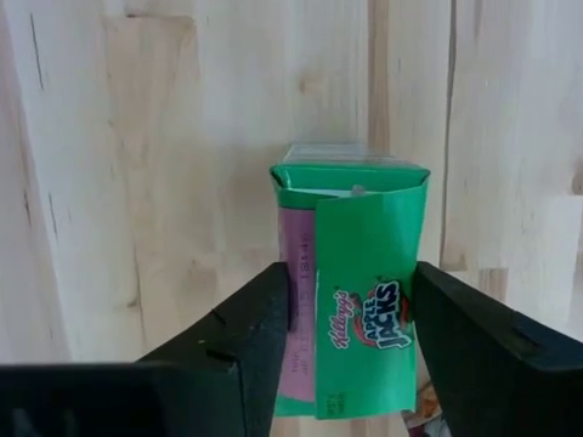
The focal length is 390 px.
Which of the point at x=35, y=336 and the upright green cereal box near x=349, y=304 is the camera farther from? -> point at x=35, y=336
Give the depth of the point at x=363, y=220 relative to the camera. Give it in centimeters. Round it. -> 10
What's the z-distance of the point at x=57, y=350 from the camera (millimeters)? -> 242
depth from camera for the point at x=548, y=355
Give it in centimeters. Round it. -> 6
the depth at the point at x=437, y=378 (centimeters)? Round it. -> 9
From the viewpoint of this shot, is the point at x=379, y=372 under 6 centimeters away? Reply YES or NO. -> NO
